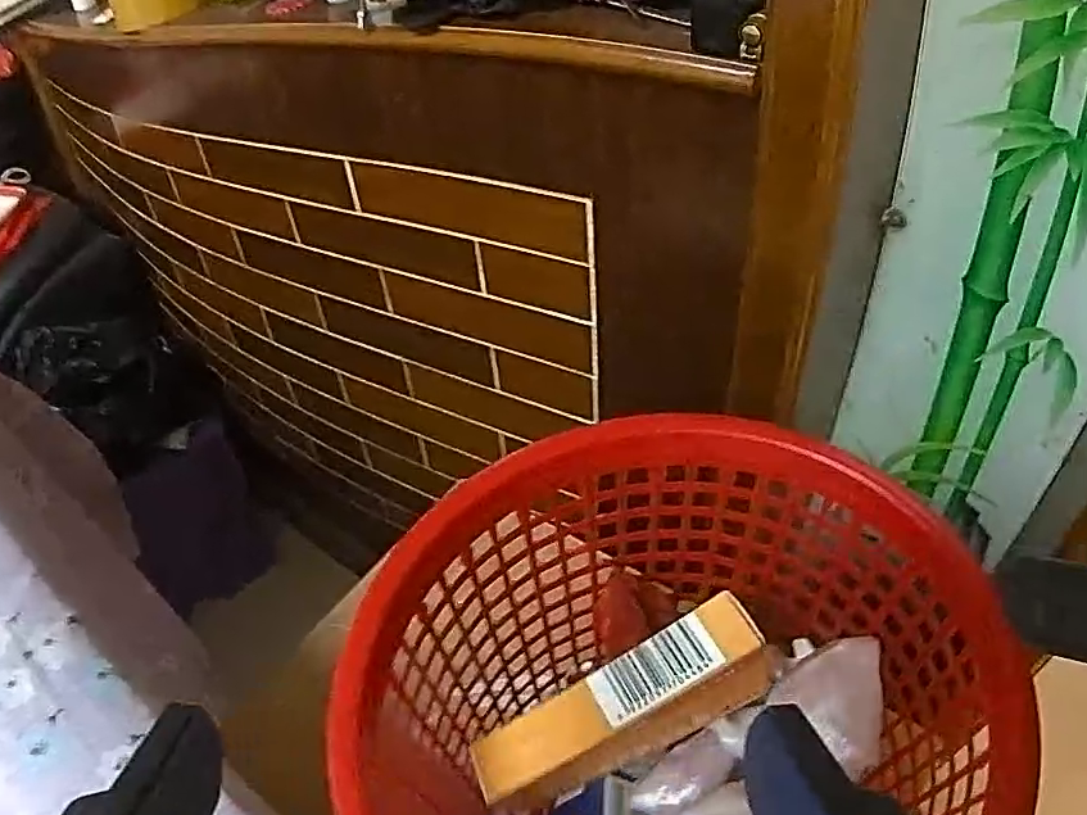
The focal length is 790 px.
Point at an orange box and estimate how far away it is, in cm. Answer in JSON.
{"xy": [706, 665], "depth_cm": 24.2}
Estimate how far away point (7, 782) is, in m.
0.242
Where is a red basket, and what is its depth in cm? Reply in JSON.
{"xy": [471, 624], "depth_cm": 27.8}
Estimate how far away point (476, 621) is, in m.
0.279
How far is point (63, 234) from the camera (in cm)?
94.4
